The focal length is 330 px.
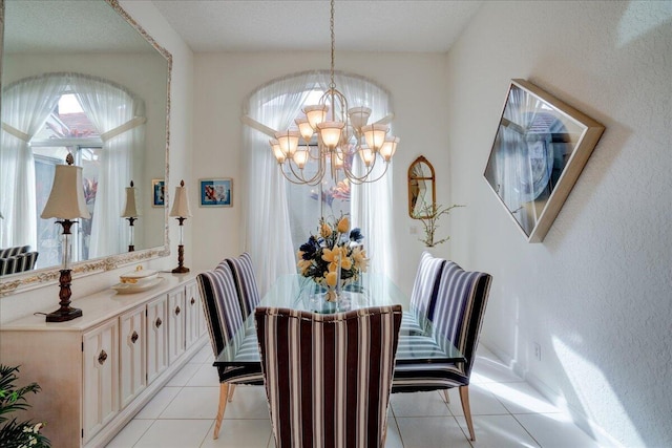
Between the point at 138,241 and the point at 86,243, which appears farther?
the point at 138,241

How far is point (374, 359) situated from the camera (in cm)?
113

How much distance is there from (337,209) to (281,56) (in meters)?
1.95

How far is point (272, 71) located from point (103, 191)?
245cm

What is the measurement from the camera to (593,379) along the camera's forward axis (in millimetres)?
1894

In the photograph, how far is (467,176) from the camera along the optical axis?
3521 millimetres

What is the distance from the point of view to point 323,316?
1103mm

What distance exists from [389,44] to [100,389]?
404 cm

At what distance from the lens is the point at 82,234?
7.23 ft

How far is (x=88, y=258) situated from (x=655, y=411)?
10.8ft

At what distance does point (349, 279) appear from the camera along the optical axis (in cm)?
217

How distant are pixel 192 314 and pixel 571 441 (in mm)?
2867

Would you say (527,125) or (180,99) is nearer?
(527,125)

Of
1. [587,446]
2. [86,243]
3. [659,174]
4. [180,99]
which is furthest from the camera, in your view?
[180,99]

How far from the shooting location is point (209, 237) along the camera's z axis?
3.97 metres

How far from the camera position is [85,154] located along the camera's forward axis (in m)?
2.19

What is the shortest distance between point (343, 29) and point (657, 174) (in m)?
3.04

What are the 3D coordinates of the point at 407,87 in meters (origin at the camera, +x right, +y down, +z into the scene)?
(0.87, -1.64, 4.02)

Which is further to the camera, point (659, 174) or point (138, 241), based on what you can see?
point (138, 241)

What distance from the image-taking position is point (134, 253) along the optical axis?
2.75m

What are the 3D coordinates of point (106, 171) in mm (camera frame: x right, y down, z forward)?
(-1623, -371, 2359)

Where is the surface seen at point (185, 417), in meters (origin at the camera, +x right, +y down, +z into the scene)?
(-0.97, 1.24, 2.14)

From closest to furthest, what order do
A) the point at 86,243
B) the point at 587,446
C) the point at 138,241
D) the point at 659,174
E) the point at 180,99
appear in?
the point at 659,174 < the point at 587,446 < the point at 86,243 < the point at 138,241 < the point at 180,99
